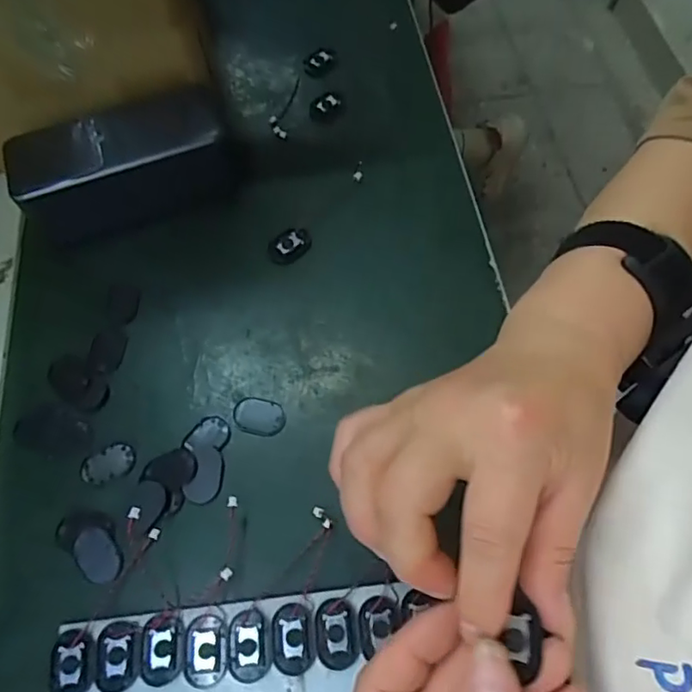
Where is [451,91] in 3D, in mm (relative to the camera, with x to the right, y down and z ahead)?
(270, -650, 1456)

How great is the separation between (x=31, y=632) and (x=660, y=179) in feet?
1.24

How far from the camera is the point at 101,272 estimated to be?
1.179ft

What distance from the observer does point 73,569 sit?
10.97 inches

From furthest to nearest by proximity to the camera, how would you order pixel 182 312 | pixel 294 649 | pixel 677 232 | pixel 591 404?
1. pixel 182 312
2. pixel 677 232
3. pixel 294 649
4. pixel 591 404

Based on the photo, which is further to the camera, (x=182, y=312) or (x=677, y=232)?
(x=182, y=312)

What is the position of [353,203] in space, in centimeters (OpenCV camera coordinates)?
(0.5, -9.4, 37.4)

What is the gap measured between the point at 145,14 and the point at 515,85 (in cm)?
137.4

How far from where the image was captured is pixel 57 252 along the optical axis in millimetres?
370

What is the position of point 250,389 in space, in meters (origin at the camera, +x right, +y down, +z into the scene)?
(-0.053, 0.025, 0.319)

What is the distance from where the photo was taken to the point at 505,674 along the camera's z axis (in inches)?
7.10

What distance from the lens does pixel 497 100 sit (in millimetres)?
1484

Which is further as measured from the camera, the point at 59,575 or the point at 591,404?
the point at 59,575

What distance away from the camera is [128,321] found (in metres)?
0.34

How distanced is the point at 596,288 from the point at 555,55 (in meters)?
1.51

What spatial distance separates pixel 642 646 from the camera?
20.8 centimetres

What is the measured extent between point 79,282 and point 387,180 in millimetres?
208

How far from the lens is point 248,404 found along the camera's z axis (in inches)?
12.44

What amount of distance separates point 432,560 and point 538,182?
4.191 ft

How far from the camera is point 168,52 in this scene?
1.149 feet

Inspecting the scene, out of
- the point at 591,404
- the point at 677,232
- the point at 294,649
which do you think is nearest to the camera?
the point at 591,404

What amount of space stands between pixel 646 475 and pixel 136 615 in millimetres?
233

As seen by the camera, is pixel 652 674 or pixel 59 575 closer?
pixel 652 674
